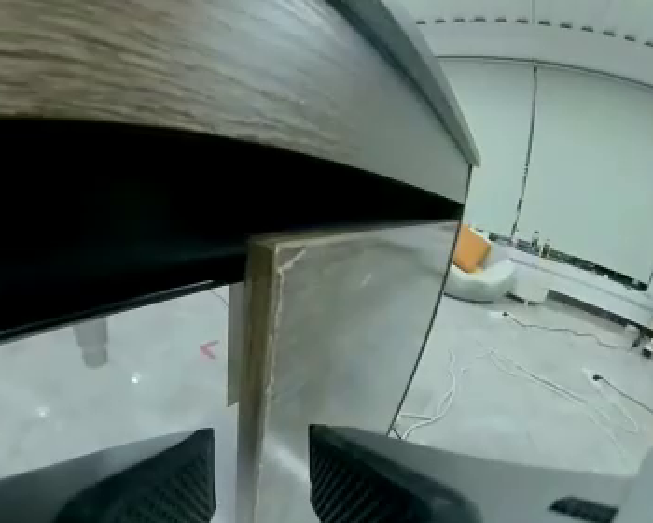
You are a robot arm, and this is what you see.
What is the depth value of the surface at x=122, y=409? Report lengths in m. 0.661
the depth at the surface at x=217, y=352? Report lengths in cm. 108.8
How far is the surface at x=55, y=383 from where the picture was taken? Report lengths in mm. 647
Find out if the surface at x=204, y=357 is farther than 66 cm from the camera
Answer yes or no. Yes.
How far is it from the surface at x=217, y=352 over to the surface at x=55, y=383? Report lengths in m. 0.654
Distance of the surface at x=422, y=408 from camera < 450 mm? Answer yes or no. No.
